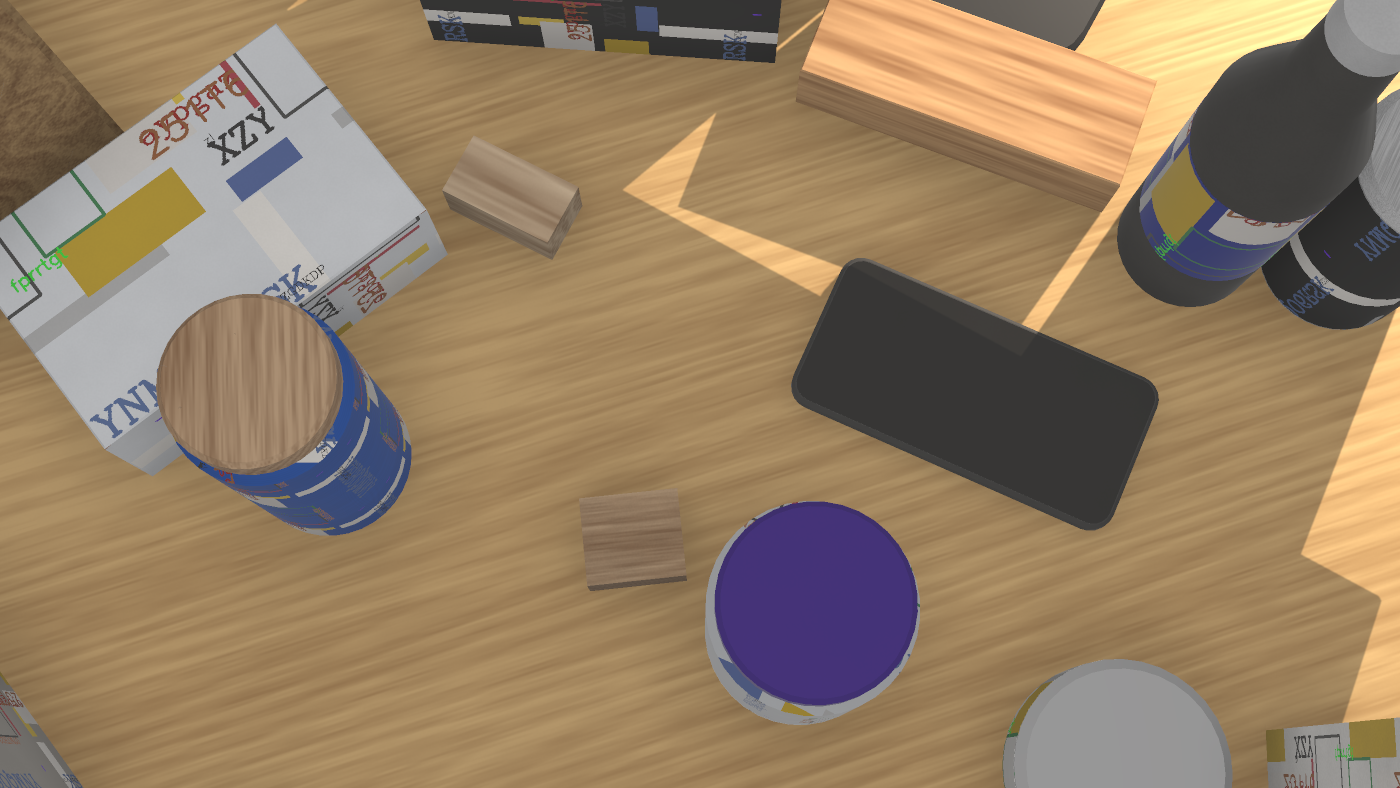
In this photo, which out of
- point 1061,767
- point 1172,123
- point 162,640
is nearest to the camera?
point 1061,767

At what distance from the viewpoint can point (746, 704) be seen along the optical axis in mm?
678

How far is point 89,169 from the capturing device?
696 mm

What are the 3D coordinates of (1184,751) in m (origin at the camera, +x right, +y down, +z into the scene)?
(0.188, 0.139, 0.672)

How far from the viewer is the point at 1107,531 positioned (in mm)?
726

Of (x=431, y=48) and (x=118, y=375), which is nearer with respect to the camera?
(x=118, y=375)

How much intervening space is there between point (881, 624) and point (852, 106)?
25.3cm

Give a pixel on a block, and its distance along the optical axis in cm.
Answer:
[512,197], 73.2 cm

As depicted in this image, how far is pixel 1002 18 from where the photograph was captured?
2.514 feet

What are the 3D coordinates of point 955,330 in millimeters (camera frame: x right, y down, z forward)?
(109, -27, 737)

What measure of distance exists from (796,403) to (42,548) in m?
0.322

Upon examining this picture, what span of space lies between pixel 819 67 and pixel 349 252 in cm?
21.2

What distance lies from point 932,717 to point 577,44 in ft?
1.079

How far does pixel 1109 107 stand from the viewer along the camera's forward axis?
0.730 meters

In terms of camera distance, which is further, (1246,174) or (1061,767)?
(1061,767)

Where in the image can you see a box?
(205, 234)

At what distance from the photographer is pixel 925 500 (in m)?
0.729

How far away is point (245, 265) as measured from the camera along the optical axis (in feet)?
2.254

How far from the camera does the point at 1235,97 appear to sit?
606 mm
